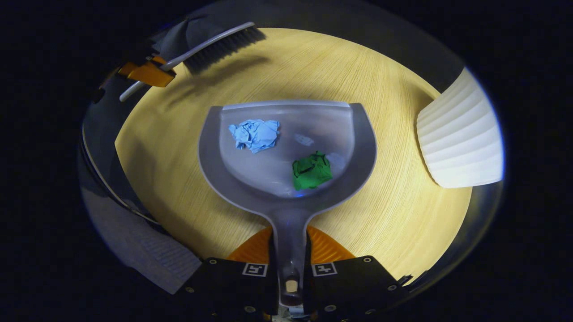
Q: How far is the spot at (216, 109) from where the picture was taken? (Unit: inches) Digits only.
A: 6.4
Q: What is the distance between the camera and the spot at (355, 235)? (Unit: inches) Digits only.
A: 6.8
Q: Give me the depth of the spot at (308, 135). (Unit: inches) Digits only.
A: 6.8
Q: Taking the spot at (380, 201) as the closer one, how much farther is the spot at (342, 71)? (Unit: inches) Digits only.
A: 2.6
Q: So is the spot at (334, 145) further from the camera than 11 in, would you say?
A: No.
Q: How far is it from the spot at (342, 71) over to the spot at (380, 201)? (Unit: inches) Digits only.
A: 12.6
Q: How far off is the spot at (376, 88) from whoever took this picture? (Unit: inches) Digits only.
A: 9.3
